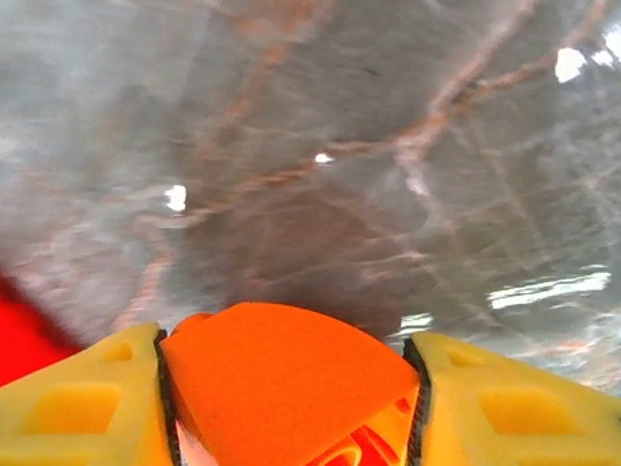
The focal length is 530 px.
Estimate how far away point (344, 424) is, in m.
0.073
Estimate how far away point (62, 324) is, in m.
0.114
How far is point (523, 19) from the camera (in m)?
0.066
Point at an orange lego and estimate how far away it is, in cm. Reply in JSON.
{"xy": [294, 399], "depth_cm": 7.6}
